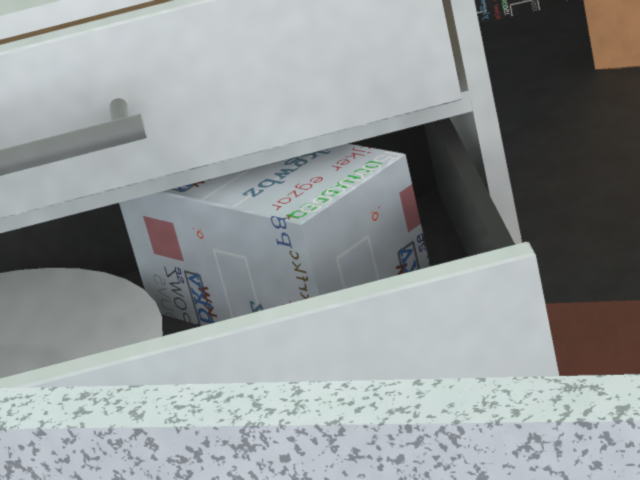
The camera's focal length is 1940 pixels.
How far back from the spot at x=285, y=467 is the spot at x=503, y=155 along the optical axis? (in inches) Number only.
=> 16.0
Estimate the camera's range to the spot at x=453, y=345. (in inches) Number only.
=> 30.1
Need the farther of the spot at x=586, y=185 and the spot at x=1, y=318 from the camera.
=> spot at x=586, y=185
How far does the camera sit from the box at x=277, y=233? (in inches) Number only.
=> 33.1
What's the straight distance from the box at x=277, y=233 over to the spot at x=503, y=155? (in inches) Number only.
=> 4.8
